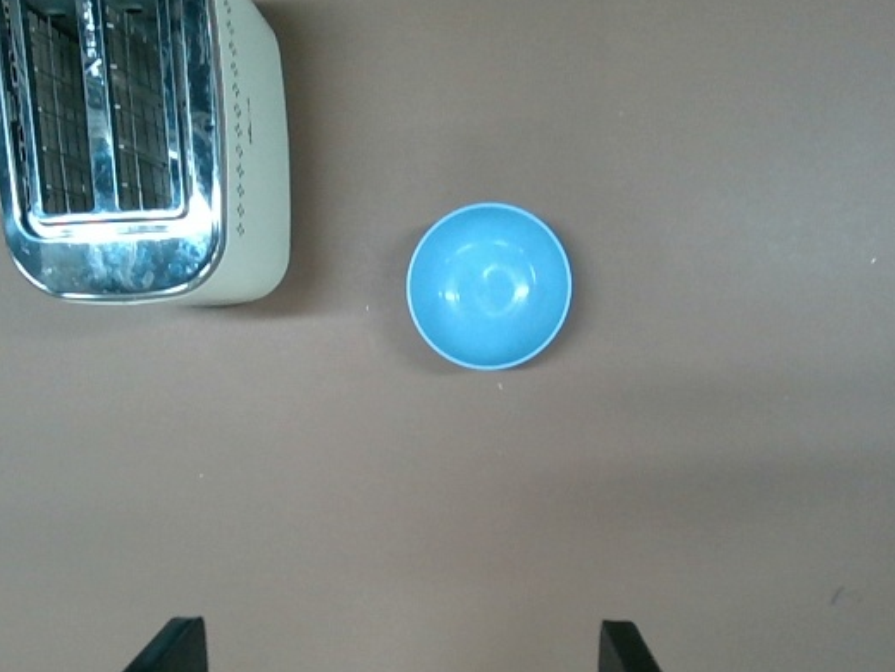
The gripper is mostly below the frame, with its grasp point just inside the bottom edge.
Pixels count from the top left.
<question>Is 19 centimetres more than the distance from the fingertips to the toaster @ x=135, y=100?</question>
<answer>no</answer>
